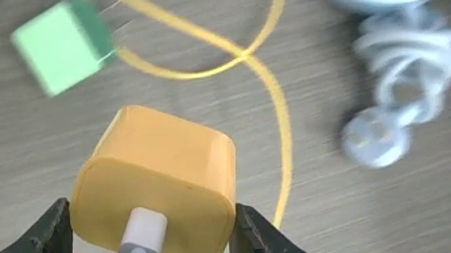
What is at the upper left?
A green block
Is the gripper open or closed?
It is open, with its fingers apart on either side of a yellow-orange block.
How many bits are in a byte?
Eight
nearer the camera? the yellow charger block @ (155, 190) or the green plug @ (66, 46)
the yellow charger block
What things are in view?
A yellow-orange block with a white connector, a green block, a yellow cable, a bundled pale cable with a round end, part of a pale blue object, dark gripper fingers and a grey surface.
need width of the green plug @ (66, 46)
It's about 4.7 centimetres across.
